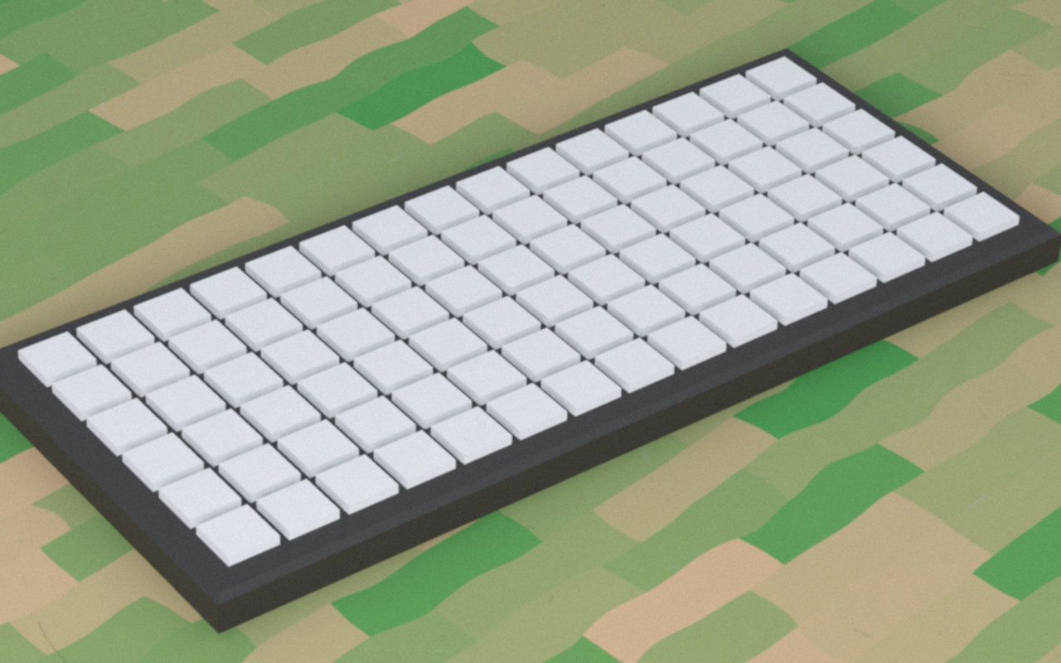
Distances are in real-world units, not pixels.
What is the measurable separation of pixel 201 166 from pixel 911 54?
0.798 ft

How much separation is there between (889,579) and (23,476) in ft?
0.789

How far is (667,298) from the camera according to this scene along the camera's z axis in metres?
1.002

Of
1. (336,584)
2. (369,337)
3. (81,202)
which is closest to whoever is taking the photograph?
(336,584)

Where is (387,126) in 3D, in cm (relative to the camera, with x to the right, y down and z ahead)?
(-4.6, -6.6, 110.4)

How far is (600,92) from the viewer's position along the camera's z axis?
1.124 meters

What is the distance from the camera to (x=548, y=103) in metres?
1.118

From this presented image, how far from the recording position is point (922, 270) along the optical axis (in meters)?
1.022

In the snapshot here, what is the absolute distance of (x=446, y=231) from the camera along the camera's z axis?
3.370 feet

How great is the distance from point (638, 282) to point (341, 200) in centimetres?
11.2

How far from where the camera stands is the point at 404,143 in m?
1.096

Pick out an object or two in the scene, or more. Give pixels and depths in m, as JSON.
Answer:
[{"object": "keyboard", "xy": [504, 330], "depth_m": 0.987}]

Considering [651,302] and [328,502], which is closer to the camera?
[328,502]

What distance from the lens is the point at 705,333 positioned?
3.243 feet

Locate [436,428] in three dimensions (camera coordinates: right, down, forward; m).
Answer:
(-0.026, 0.027, 0.949)

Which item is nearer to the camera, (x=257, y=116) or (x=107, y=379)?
(x=107, y=379)

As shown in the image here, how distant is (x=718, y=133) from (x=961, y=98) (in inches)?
3.89

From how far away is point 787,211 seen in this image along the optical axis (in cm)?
104.5
